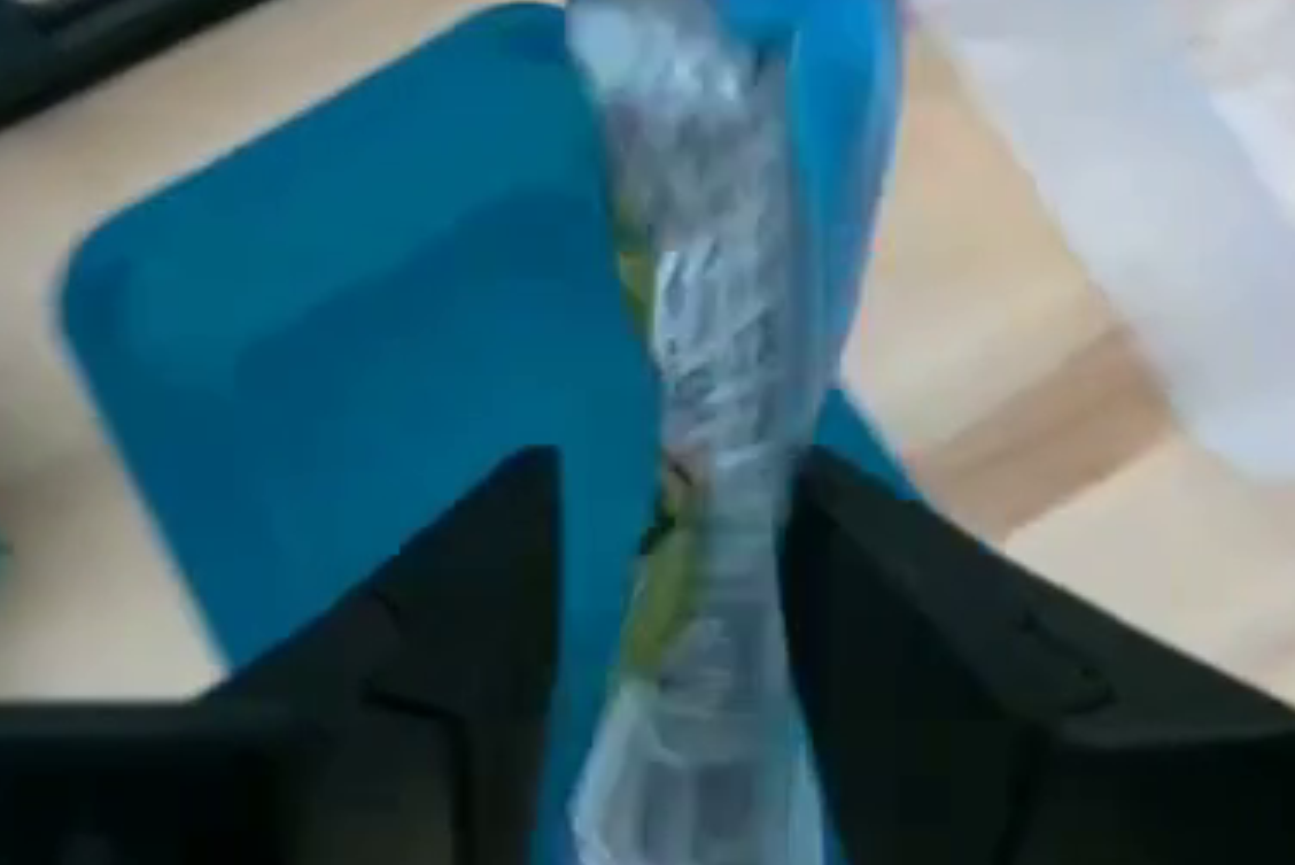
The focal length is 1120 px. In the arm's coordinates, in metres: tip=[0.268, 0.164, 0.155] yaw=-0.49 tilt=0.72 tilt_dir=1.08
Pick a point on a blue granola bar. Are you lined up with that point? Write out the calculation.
Blue granola bar: at (711, 329)
Spot straight below the gripper: (676, 498)
Error right in the image ≈ 0.002 m
Error up in the image ≈ 0.010 m
Image right, in the arm's axes = (cos(yaw), sin(yaw)) = (cos(-0.49), sin(-0.49)) = (0.882, -0.471)
Image up, in the arm's axes = (-sin(yaw), cos(yaw)) = (0.471, 0.882)
Move = error right * image right + error up * image up = 0.002 * (0.882, -0.471) + 0.010 * (0.471, 0.882) = (0.006, 0.008) m
New position = tip + move = (0.268, 0.164) + (0.006, 0.008) = (0.274, 0.172) m
Distance to move = sqrt(0.006^2 + 0.008^2) = 0.010 m
Lined up (within 0.02 m)? 0.010 < 0.02, so yes
